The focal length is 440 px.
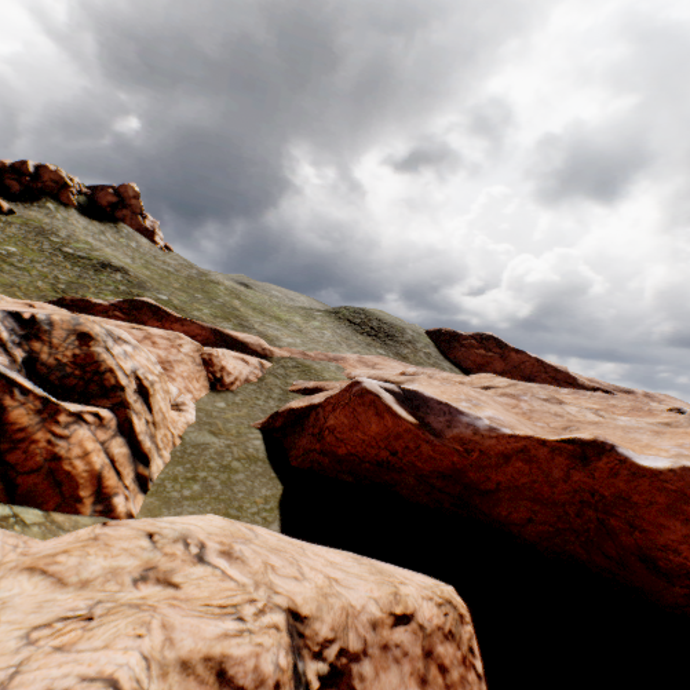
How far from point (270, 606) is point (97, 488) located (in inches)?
343

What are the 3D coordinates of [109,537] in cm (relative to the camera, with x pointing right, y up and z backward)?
(-599, -489, -1159)

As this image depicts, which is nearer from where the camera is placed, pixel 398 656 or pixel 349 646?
pixel 349 646

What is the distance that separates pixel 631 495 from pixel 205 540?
16.9 meters

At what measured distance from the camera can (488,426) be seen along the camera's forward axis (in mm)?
20203

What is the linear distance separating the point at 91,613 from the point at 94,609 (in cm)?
20

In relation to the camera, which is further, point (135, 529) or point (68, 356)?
point (68, 356)

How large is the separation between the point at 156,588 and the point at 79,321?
12.7 m

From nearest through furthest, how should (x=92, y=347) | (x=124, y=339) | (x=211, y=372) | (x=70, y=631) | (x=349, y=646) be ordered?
1. (x=70, y=631)
2. (x=349, y=646)
3. (x=92, y=347)
4. (x=124, y=339)
5. (x=211, y=372)

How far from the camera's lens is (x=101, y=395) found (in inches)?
701

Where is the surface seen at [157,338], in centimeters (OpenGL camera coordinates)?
(-1241, 49, -2949)

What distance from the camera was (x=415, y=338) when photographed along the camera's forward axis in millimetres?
65476

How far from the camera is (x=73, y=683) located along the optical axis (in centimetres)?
724

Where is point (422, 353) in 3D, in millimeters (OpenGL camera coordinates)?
(10893, -1104, -62010)

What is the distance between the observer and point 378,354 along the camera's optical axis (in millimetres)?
55872

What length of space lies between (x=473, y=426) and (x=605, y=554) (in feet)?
27.3

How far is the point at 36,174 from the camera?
59.1m

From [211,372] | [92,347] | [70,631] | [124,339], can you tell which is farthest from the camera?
[211,372]

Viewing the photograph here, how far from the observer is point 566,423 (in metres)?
26.4

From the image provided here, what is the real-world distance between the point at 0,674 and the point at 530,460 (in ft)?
61.2

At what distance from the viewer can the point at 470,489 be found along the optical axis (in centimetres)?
2167

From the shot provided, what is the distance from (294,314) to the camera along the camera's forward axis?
62.1 meters

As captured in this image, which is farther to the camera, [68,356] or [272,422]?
[272,422]
